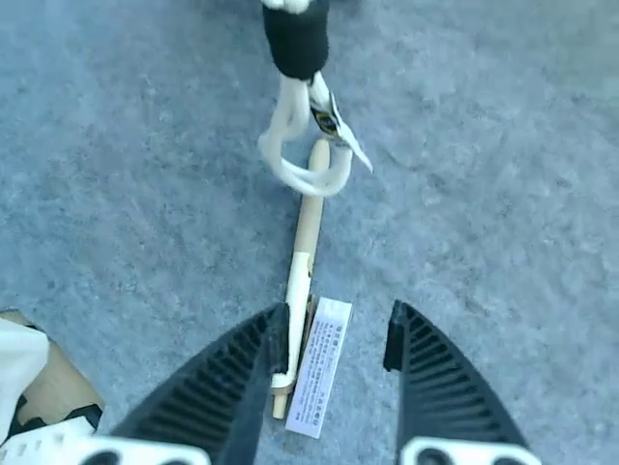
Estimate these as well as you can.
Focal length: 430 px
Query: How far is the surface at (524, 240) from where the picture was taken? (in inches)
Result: about 8.6 inches
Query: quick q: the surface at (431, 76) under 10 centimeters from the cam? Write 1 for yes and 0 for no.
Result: 0
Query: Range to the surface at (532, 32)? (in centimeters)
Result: about 25.6 centimeters
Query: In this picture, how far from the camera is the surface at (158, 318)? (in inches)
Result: about 8.6 inches
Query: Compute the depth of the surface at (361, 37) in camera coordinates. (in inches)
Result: about 10.2 inches
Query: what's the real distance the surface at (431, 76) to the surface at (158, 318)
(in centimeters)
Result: about 19.9 centimeters
